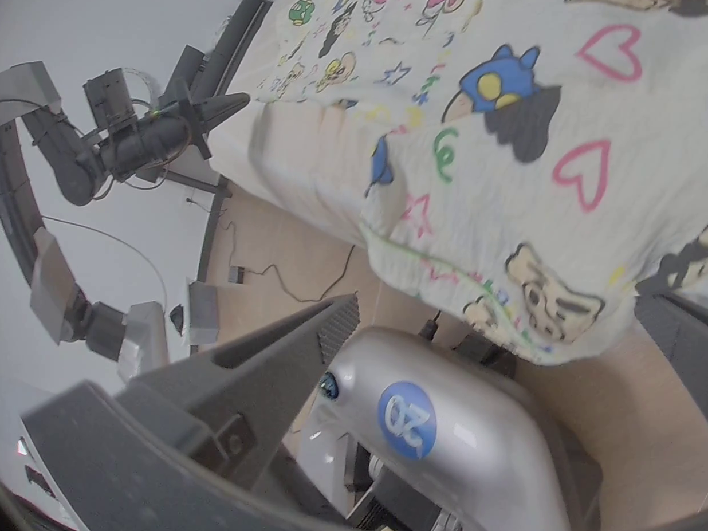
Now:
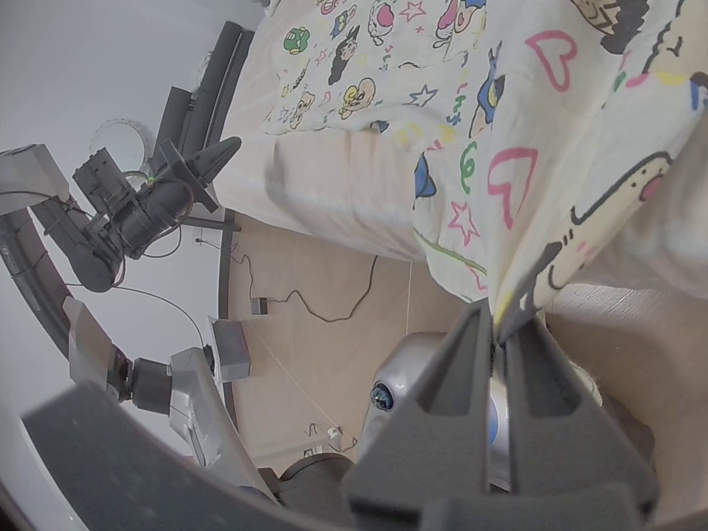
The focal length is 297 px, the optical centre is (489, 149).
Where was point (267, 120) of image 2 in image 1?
[260, 87]
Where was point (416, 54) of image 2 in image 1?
[398, 31]
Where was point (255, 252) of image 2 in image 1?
[241, 220]
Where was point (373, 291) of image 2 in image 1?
[347, 277]
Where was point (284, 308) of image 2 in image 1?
[260, 280]
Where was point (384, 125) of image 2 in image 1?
[352, 102]
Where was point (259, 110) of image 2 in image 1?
[257, 77]
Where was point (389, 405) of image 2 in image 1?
[334, 395]
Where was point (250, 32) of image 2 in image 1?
[269, 3]
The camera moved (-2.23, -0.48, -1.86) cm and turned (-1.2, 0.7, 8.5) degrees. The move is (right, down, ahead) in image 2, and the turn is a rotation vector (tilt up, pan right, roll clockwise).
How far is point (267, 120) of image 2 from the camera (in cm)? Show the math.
Match in image 1: (260, 87)
Lens distortion: too large to triangulate
Depth by eye: about 39.4 cm
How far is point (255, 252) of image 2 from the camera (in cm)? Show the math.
Match in image 1: (241, 220)
Lens distortion: too large to triangulate
Depth by eye: about 147.6 cm
